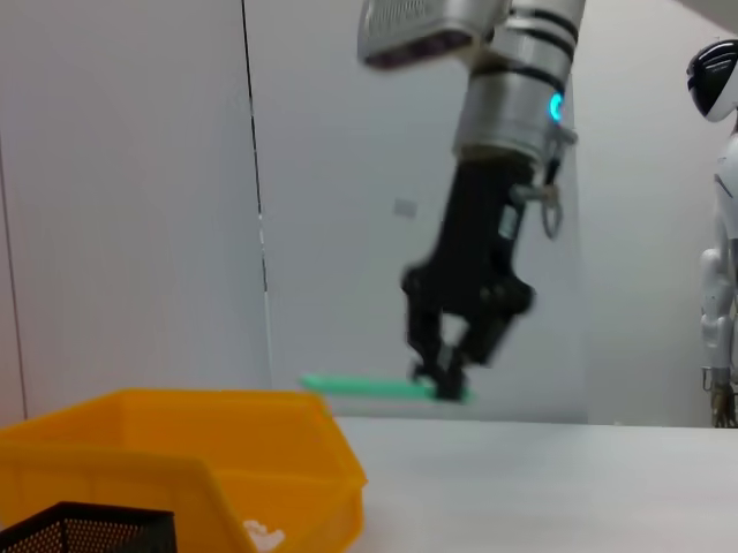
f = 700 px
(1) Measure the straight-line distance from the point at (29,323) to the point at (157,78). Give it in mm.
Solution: 290 millimeters
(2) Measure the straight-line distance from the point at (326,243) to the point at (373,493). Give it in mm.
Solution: 348 millimeters
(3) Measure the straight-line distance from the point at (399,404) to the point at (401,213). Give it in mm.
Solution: 235 millimeters
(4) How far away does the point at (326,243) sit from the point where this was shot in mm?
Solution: 874 millimeters
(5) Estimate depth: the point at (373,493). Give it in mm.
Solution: 623 millimeters
